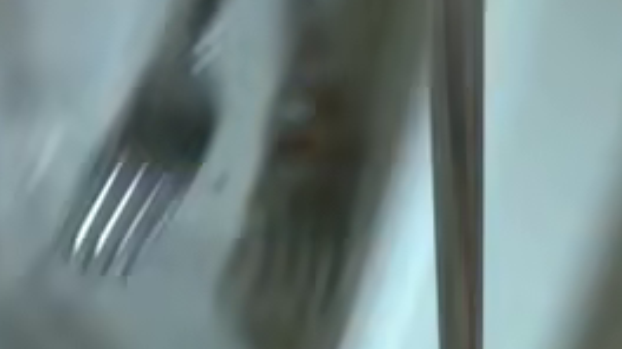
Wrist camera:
Relative to the camera, point (107, 244) sits at a depth of 24.6 cm.
The estimated depth of point (312, 246) from the camera is 23.6 cm.
Looking through the camera, the white tray at (609, 140) is about 21.6 cm away.
The z-distance from the camera to point (517, 8) is 21.3 cm.
